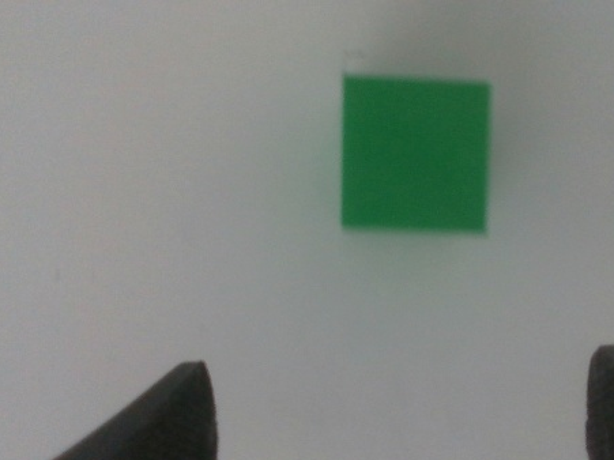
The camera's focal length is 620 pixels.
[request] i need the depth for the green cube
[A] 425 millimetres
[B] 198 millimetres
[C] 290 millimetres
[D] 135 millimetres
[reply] B
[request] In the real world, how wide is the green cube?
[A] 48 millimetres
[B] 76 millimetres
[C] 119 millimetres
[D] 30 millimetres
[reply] A
